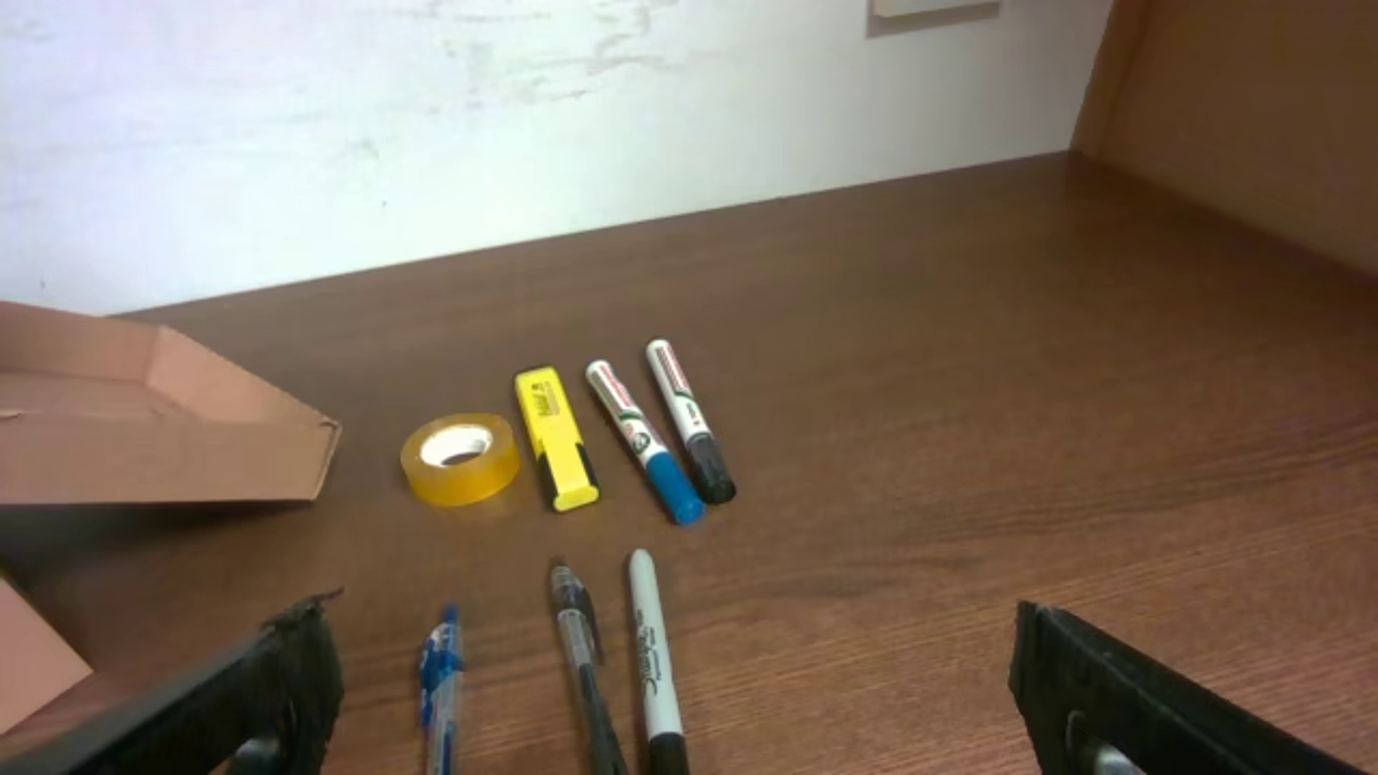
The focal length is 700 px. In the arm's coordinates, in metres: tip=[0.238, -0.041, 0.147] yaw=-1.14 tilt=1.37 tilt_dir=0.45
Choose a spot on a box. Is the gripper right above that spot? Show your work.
Box: pixel (141, 423)
Spot straight below the gripper: below the picture
Offset right in the picture ≈ -0.228 m
Offset up in the picture ≈ 0.159 m
Picture right, in the arm's axes = (cos(yaw), sin(yaw)) = (cos(-1.14), sin(-1.14)) = (0.418, -0.909)
Picture up, in the arm's axes = (-sin(yaw), cos(yaw)) = (0.909, 0.418)
Move = offset right · picture right + offset up · picture up = -0.228 · (0.418, -0.909) + 0.159 · (0.909, 0.418) = (0.049, 0.274) m
New position = tip + move = (0.238, -0.041) + (0.049, 0.274) = (0.287, 0.233) m
Length of the move = √(0.049² + 0.274²) = 0.278 m
Lined up (within 0.02 m)? 0.278 ≥ 0.02, so no
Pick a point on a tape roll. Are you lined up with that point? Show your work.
Tape roll: pixel (453, 438)
Spot straight below the gripper: below the picture
Offset right in the picture ≈ -0.135 m
Offset up in the picture ≈ 0.225 m
Picture right, in the arm's axes = (cos(yaw), sin(yaw)) = (cos(-1.14), sin(-1.14)) = (0.418, -0.909)
Picture up, in the arm's axes = (-sin(yaw), cos(yaw)) = (0.909, 0.418)
Move = offset right · picture right + offset up · picture up = -0.135 · (0.418, -0.909) + 0.225 · (0.909, 0.418) = (0.148, 0.217) m
New position = tip + move = (0.238, -0.041) + (0.148, 0.217) = (0.386, 0.176) m
Length of the move = √(0.148² + 0.217²) = 0.263 m
Lined up (within 0.02 m)? 0.263 ≥ 0.02, so no
